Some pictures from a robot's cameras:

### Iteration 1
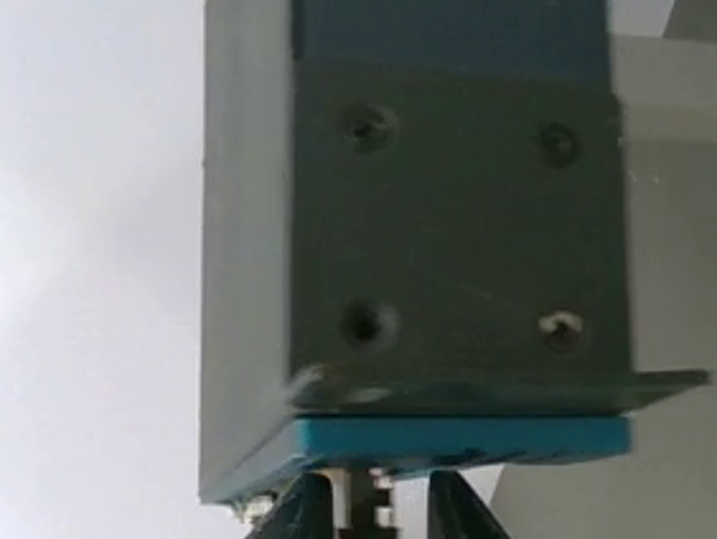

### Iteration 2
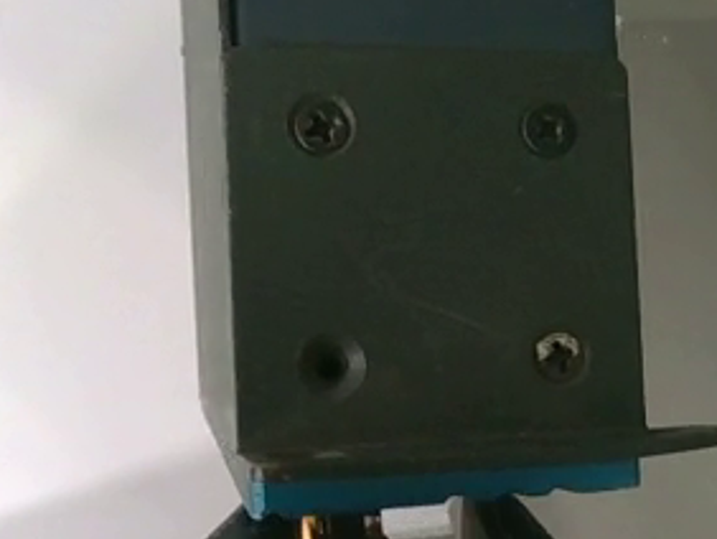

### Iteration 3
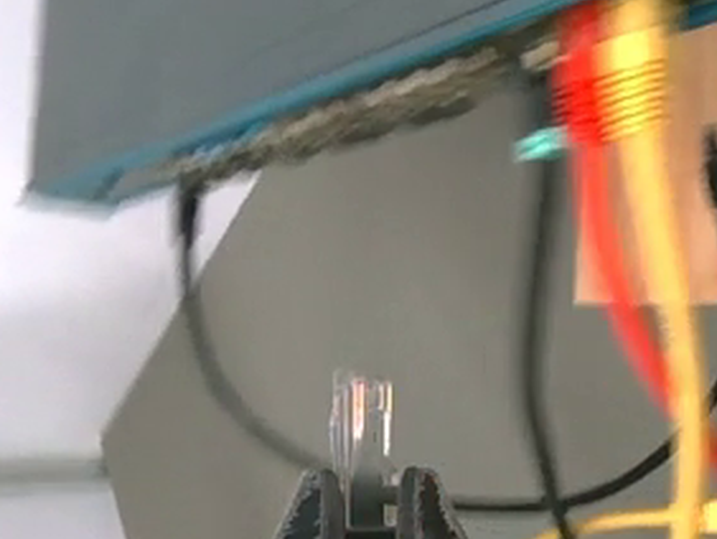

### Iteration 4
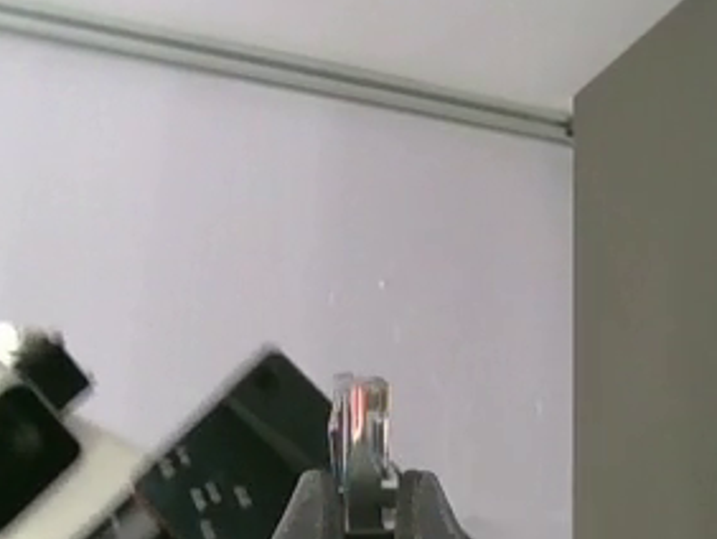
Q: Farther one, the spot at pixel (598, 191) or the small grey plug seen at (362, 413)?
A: the spot at pixel (598, 191)
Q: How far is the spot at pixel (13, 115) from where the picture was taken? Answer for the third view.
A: 81.0 centimetres
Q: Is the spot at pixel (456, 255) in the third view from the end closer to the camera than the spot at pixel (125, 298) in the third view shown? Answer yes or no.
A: yes
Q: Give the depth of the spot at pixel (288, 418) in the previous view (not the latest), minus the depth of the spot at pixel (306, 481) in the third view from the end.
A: 78.4 centimetres
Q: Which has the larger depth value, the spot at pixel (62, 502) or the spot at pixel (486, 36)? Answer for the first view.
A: the spot at pixel (62, 502)
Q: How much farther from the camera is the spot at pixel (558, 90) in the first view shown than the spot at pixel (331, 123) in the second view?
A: 2.6 centimetres
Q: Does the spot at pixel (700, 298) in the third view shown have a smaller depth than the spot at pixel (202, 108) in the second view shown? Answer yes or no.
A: no
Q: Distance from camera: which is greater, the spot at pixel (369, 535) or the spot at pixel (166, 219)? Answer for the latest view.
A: the spot at pixel (166, 219)
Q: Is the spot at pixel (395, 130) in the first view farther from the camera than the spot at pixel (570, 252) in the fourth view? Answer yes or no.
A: no
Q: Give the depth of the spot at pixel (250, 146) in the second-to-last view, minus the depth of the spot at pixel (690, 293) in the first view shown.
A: -27.2 centimetres
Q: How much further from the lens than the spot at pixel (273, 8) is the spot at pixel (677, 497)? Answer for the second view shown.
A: 54.2 centimetres
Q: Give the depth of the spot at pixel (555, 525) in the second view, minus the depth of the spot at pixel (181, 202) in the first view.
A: 14.9 centimetres
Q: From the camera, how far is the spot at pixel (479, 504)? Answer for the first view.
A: 12.4 centimetres
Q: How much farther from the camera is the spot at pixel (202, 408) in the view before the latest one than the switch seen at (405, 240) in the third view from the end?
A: 91.1 centimetres
